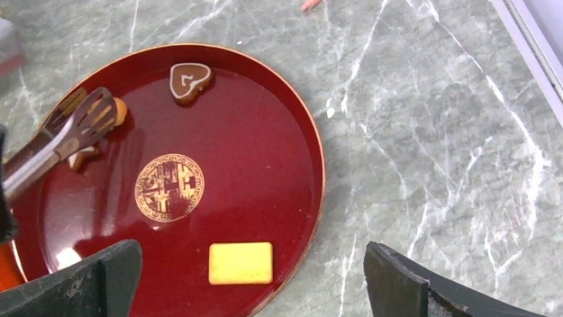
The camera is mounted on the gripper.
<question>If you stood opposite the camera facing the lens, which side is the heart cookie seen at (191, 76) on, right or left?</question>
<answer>right</answer>
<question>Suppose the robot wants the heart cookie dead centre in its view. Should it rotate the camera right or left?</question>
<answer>left</answer>
